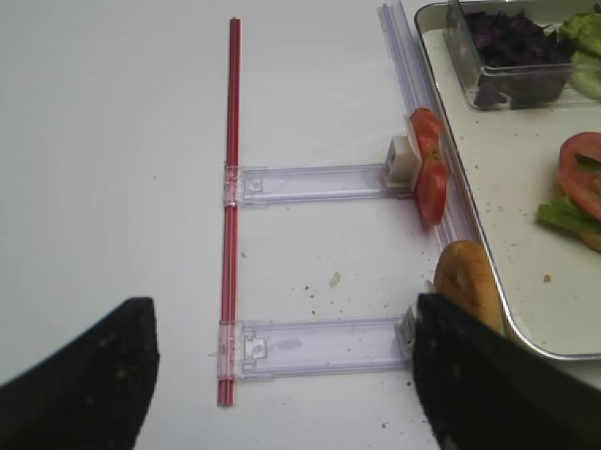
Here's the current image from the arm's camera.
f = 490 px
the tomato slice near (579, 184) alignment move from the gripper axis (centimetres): right: 22, then down: 4
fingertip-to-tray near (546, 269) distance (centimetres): 30
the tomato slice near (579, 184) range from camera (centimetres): 36
